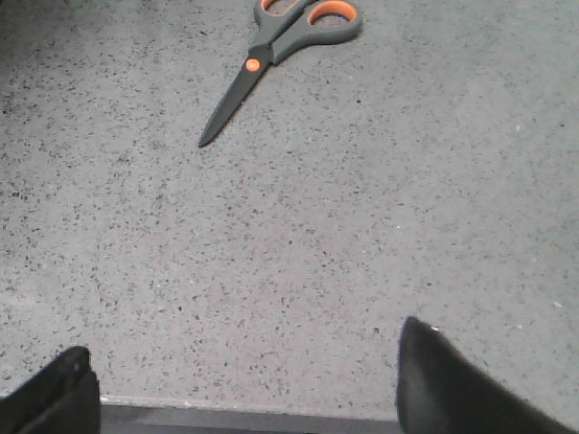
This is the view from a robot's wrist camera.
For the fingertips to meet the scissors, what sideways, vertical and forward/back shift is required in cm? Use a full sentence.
In the tool frame, the scissors are offset from the fingertips by 3.0 centimetres right, 8.0 centimetres up and 32.2 centimetres forward.
